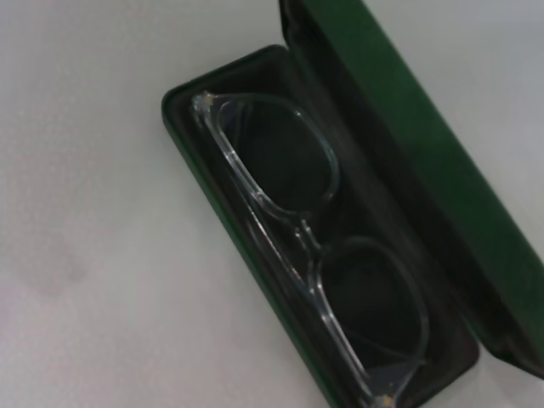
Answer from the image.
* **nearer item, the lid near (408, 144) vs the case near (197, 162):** lid
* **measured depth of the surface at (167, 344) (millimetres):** 204
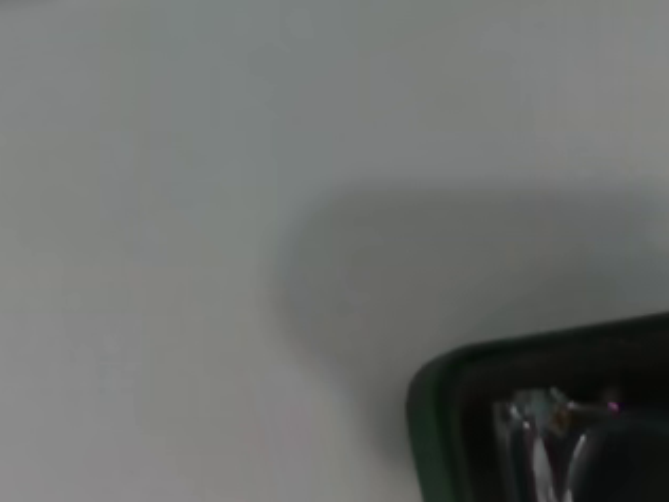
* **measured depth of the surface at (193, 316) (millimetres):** 221
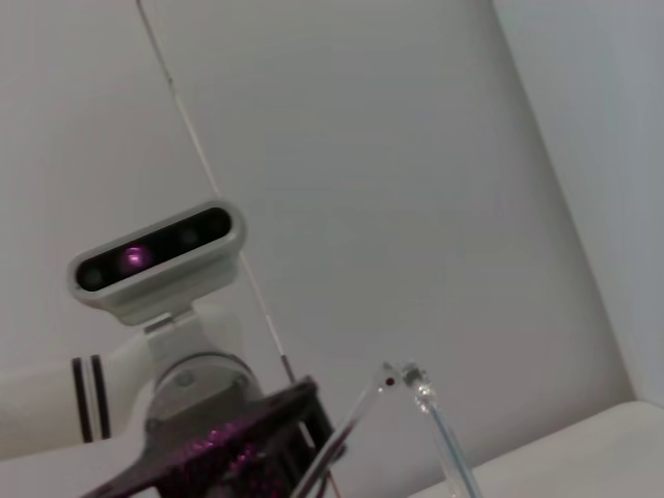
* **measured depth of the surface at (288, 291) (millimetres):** 738
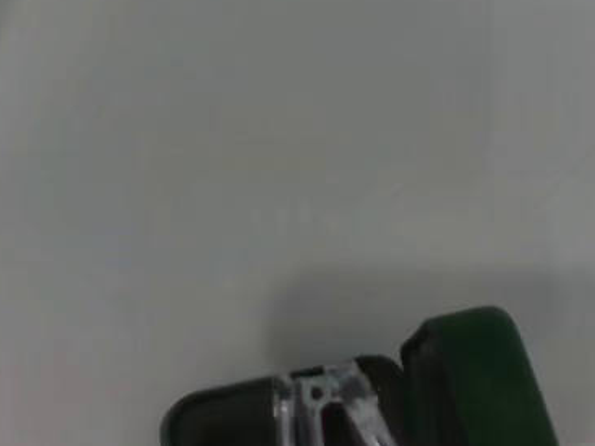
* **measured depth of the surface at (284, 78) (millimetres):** 298
